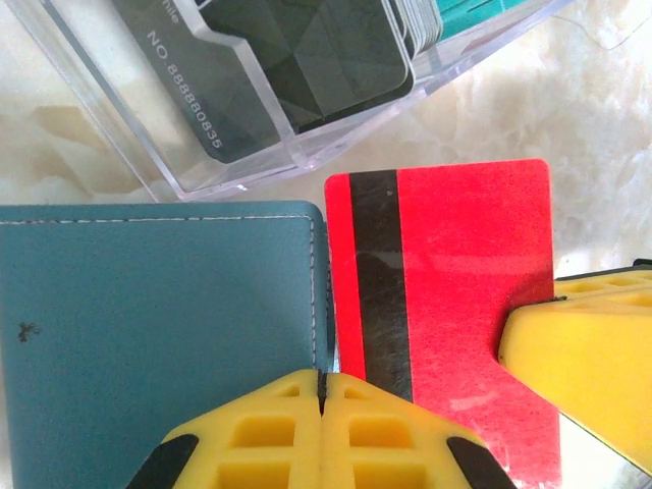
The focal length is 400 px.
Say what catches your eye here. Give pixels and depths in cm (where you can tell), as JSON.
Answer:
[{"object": "red credit card", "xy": [448, 306], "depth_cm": 9.3}, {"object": "clear plastic box", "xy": [306, 153]}, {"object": "card holder", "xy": [153, 326], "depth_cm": 8.8}]

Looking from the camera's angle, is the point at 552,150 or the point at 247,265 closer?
the point at 247,265

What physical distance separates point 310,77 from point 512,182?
0.170 ft

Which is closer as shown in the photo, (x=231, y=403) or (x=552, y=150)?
(x=231, y=403)

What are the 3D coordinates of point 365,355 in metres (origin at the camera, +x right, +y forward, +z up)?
(0.011, 0.093, -0.025)

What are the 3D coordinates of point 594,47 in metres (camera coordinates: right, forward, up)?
(0.141, 0.204, 0.103)

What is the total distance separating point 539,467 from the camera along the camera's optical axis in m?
0.10

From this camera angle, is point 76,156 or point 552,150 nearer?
point 76,156

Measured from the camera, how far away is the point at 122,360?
88 mm

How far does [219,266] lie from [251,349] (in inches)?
0.79

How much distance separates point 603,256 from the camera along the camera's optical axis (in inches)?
9.54

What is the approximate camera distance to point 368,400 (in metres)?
0.08

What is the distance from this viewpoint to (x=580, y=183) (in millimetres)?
215

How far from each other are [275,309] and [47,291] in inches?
1.95

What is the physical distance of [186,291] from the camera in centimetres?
8.8

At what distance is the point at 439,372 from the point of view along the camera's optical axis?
0.09 metres

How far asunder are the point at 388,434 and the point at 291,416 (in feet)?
0.06

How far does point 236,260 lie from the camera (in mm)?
89
